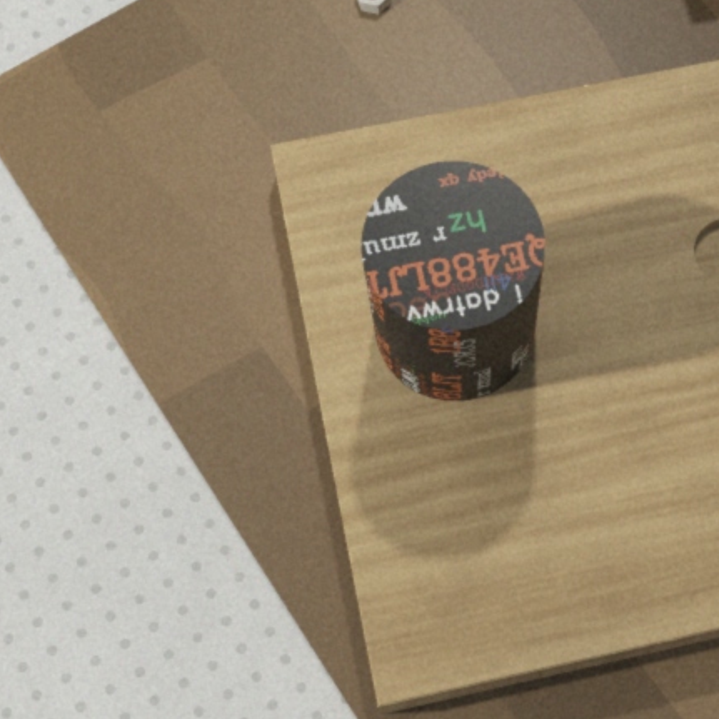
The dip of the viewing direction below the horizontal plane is 71 degrees.
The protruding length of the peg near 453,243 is 5.5 cm.
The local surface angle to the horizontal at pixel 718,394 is 0 degrees.
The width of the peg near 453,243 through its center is 4.3 cm.
